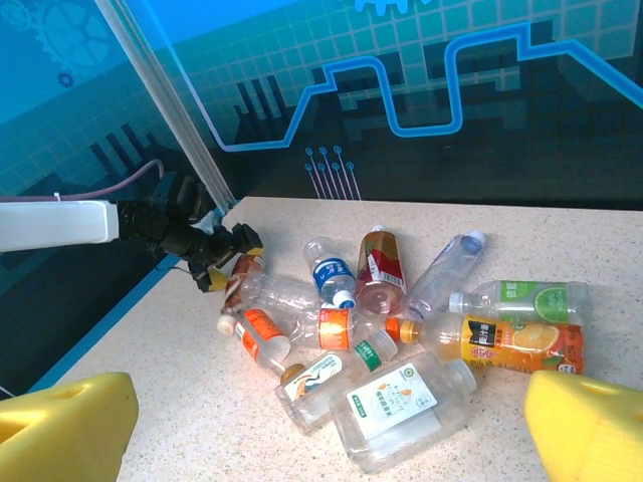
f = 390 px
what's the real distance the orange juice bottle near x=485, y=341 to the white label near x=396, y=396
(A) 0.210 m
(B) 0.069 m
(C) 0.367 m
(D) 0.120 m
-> (D) 0.120 m
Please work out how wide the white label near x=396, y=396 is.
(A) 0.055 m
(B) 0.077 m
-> (A) 0.055 m
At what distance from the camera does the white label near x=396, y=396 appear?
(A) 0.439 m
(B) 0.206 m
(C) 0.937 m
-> (A) 0.439 m
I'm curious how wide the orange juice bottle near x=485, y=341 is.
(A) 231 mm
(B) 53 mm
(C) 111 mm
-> (B) 53 mm
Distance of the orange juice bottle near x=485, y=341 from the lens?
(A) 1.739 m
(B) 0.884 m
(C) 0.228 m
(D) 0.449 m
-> (D) 0.449 m
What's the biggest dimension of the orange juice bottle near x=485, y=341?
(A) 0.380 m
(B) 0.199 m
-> (B) 0.199 m
